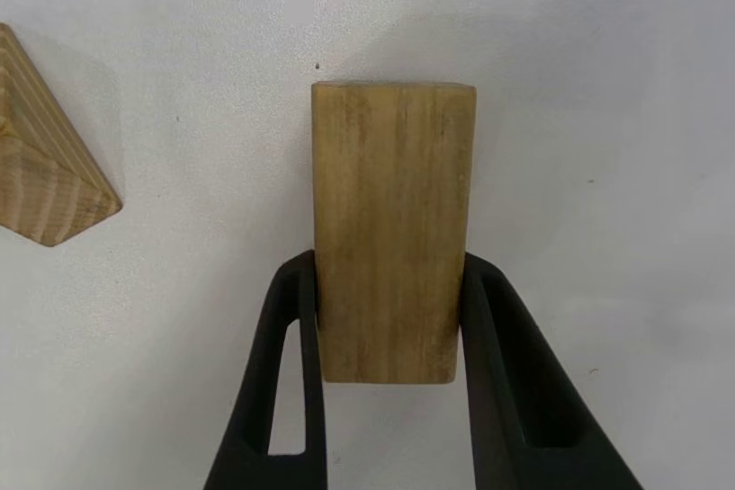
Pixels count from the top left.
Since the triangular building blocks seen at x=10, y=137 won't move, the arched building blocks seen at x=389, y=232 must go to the left in the image to meet it.
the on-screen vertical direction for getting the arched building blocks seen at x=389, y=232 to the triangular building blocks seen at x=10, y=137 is up
